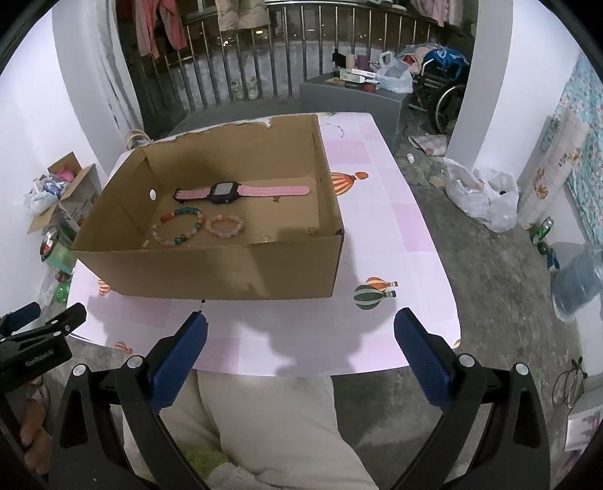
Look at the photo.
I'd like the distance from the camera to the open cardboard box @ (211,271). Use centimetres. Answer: approx. 20.0 centimeters
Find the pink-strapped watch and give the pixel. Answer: (226,192)
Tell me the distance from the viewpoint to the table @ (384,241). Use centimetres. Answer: approx. 29.3 centimeters
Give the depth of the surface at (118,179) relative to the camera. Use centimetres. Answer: approx. 25.5 centimeters
